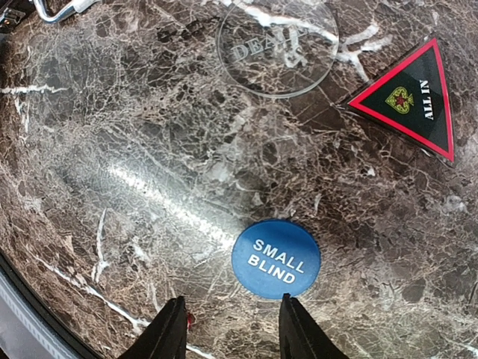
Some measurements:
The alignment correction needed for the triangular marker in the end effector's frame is 8.0 cm to the right and 8.0 cm up.
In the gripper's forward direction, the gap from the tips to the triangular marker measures 3.8 cm.
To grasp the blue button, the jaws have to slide right.
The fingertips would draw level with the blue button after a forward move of 3.8 cm.
